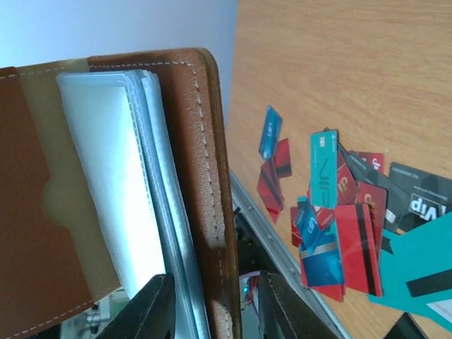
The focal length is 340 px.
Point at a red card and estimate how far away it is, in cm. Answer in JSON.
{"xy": [352, 218], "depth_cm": 33.5}
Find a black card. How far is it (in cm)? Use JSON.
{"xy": [436, 195], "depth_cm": 24.7}
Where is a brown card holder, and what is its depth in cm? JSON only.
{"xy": [27, 263], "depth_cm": 12.9}
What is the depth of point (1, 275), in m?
0.12
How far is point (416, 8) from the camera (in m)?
0.26
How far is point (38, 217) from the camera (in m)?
0.13
